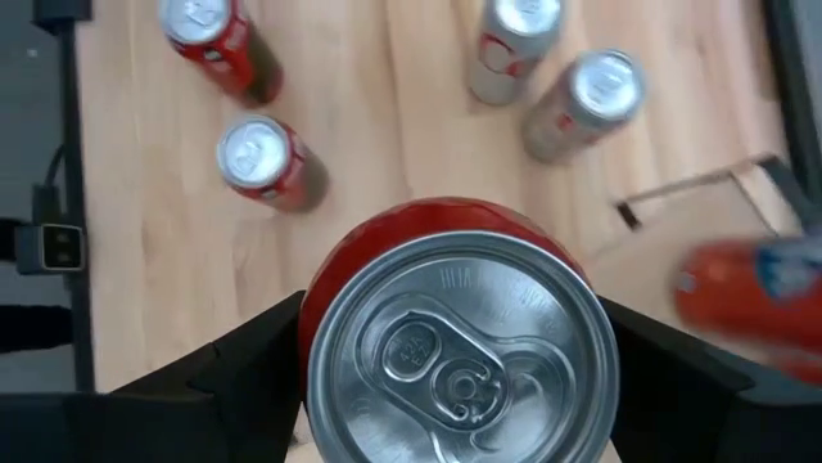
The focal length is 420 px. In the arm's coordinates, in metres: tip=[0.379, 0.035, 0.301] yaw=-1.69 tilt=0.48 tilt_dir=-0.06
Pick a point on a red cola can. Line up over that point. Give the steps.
Red cola can: pixel (212, 34)
Spot straight below the gripper: (447, 304)
Offset right in the picture ≈ -0.164 m
Offset up in the picture ≈ 0.193 m
Picture right, in the arm's axes = (cos(yaw), sin(yaw)) = (cos(-1.69), sin(-1.69)) = (-0.119, -0.993)
Picture up, in the arm's axes = (-sin(yaw), cos(yaw)) = (0.993, -0.119)
Move = offset right × picture right + offset up × picture up = -0.164 × (-0.119, -0.993) + 0.193 × (0.993, -0.119) = (0.211, 0.140) m
Goal = tip + move = (0.379, 0.035) + (0.211, 0.140) = (0.590, 0.175) m
Distance to move = √(0.211² + 0.140²) = 0.253 m
Lined up before moving (within 0.02 m)? 0.253 ≥ 0.02, so no
